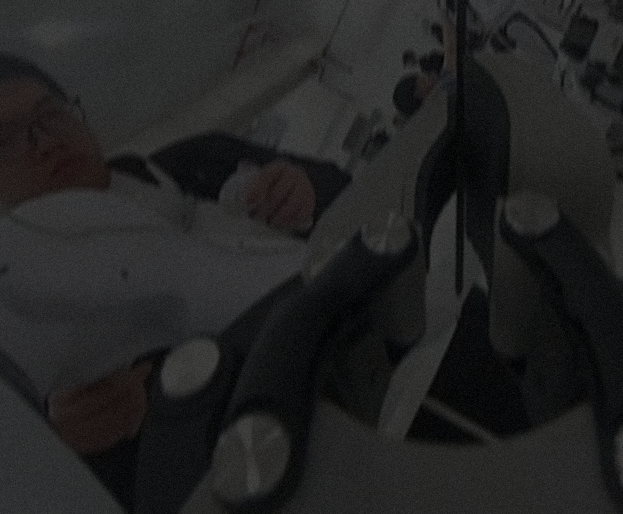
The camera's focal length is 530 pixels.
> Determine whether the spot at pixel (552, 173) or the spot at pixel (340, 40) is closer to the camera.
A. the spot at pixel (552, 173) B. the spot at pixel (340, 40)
A.
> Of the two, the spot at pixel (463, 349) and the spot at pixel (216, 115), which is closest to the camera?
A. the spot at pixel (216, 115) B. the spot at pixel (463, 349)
B.
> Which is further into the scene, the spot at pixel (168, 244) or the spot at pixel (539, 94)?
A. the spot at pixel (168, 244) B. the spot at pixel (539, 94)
A.
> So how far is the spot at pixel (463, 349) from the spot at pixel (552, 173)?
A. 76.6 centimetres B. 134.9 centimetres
A.
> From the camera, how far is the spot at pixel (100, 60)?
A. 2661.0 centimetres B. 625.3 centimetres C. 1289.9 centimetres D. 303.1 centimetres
B.
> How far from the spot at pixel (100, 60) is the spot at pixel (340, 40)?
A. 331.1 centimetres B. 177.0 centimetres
A.
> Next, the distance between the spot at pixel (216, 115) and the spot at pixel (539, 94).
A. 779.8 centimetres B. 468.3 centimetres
A.
